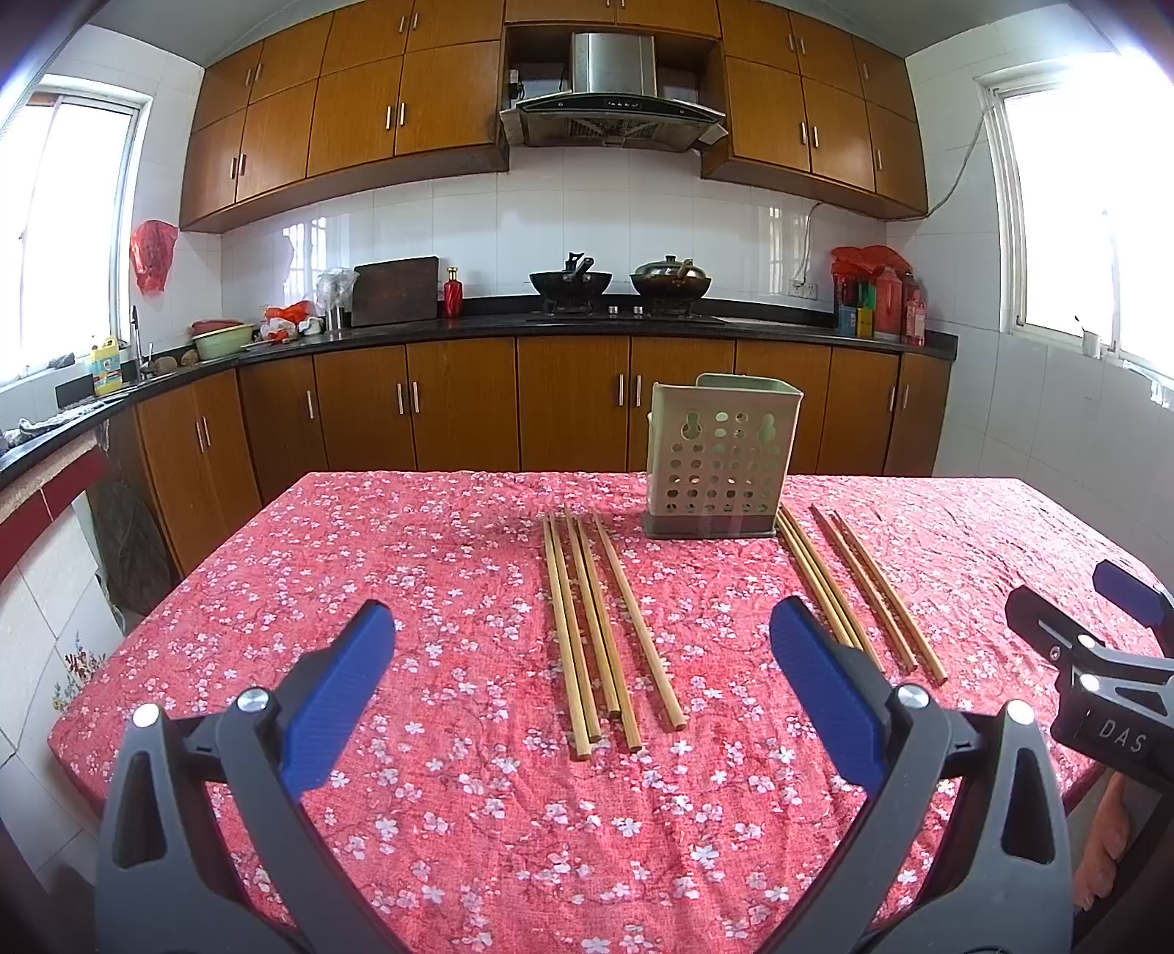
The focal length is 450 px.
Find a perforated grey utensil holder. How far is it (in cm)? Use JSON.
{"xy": [719, 435], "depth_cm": 37.4}
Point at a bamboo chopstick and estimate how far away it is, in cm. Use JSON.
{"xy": [679, 720], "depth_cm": 21.7}
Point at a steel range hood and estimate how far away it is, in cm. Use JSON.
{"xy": [613, 104], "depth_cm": 121.7}
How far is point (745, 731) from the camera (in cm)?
21.0
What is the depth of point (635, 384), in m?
1.505
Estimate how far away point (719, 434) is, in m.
0.374
